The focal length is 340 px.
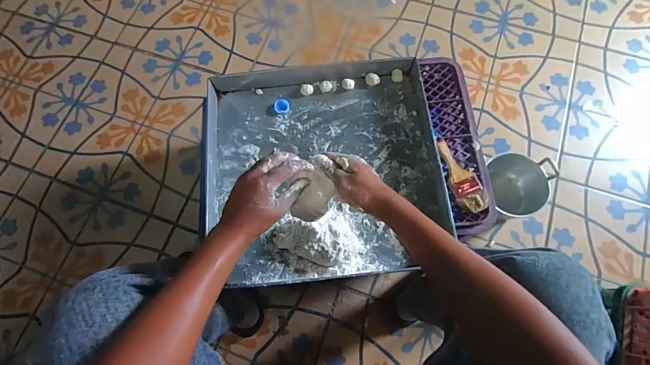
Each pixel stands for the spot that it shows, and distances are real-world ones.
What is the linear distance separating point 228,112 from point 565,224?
3.121 feet

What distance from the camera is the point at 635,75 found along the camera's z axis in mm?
1143

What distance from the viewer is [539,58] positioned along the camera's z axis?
113.6 centimetres

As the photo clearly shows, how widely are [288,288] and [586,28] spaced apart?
4.315ft

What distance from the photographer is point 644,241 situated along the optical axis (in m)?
0.942

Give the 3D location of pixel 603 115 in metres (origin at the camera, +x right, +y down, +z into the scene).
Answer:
(0.873, -0.209, 1.067)

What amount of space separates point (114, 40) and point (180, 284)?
1.118 meters

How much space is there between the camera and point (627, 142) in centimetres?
106.1

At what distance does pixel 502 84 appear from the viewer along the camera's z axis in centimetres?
110.1

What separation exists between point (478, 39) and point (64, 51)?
140.1cm

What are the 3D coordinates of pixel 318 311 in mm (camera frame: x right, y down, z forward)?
(-17, 339, 895)

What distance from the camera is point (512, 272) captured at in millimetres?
402

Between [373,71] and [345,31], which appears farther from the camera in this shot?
[345,31]

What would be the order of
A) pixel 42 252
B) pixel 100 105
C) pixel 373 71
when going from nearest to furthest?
1. pixel 373 71
2. pixel 42 252
3. pixel 100 105

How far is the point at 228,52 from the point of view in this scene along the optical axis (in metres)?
1.142

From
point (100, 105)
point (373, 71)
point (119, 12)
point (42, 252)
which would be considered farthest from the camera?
point (119, 12)

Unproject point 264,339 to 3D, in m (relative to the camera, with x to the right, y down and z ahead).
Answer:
(-0.156, 0.405, 0.877)

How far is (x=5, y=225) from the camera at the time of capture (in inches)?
37.92

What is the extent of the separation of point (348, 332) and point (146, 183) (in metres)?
0.706

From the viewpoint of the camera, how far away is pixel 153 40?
1153 mm

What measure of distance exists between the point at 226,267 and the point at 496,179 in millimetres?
828

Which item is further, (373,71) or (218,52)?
(218,52)

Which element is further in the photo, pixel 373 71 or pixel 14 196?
pixel 14 196
